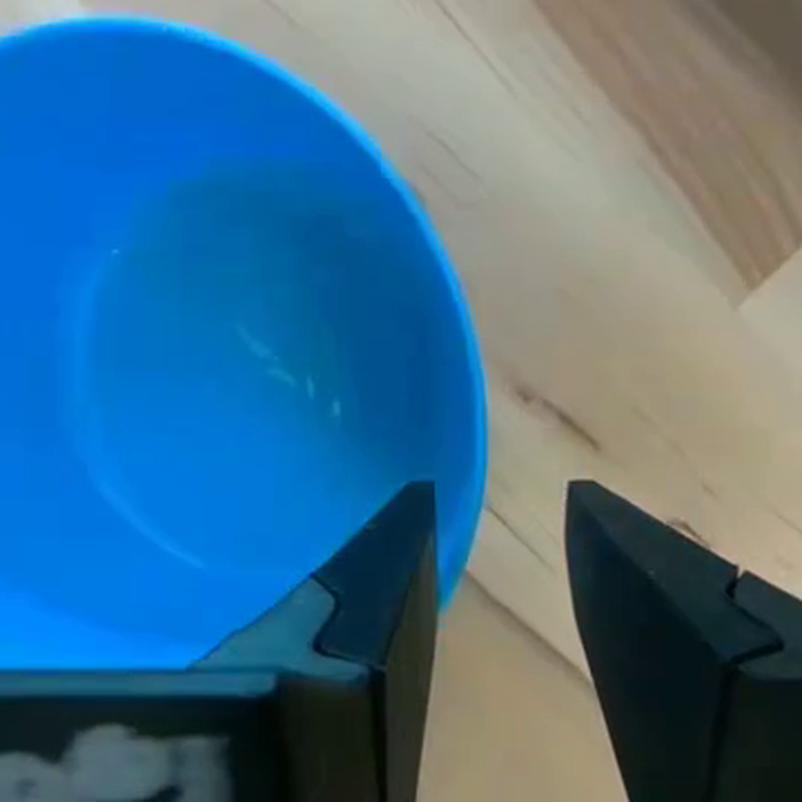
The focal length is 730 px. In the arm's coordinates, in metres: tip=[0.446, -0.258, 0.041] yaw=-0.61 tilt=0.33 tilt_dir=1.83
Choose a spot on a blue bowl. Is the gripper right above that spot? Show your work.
Blue bowl: pixel (152, 370)
Where the gripper would land: (552, 457)
Error right in the picture ~ -0.091 m
Error up in the picture ~ 0.016 m
Picture right, in the arm's axes = (cos(yaw), sin(yaw)) = (cos(-0.61), sin(-0.61)) = (0.820, -0.573)
Picture up, in the arm's axes = (-sin(yaw), cos(yaw)) = (0.573, 0.820)
Move = error right * picture right + error up * picture up = -0.091 * (0.820, -0.573) + 0.016 * (0.573, 0.820) = (-0.065, 0.065) m
Goal = tip + move = (0.446, -0.258) + (-0.065, 0.065) = (0.381, -0.193) m
Length of the move = sqrt((-0.065)**2 + 0.065**2) = 0.092 m
Lined up (within 0.02 m)? 0.092 >= 0.02, so no
